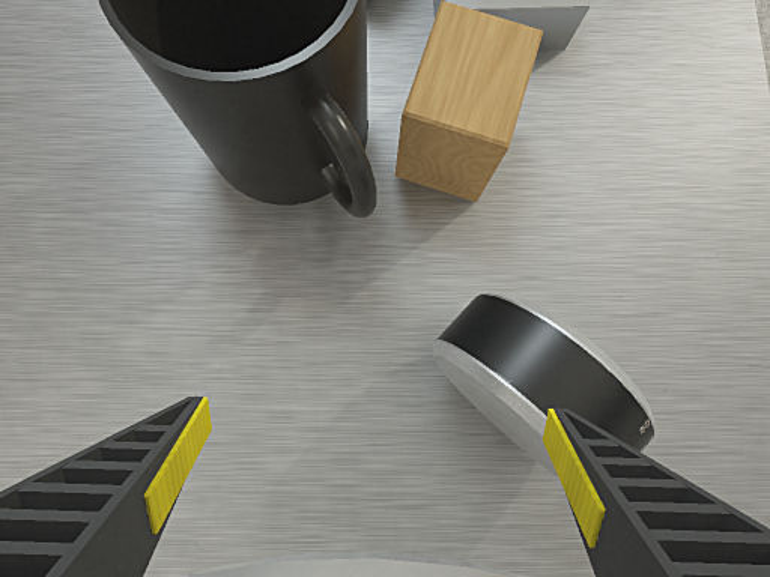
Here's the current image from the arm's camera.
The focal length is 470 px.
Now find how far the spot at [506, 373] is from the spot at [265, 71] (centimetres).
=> around 12.3 cm
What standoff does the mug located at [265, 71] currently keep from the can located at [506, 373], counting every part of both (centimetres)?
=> around 5.6 cm
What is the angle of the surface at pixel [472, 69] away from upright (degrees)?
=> around 90 deg
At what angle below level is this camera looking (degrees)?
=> around 79 deg
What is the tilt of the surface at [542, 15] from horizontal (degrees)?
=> around 89 deg
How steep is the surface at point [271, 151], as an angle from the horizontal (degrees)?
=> around 90 deg
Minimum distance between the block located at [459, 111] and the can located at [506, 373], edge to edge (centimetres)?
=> around 5.7 cm
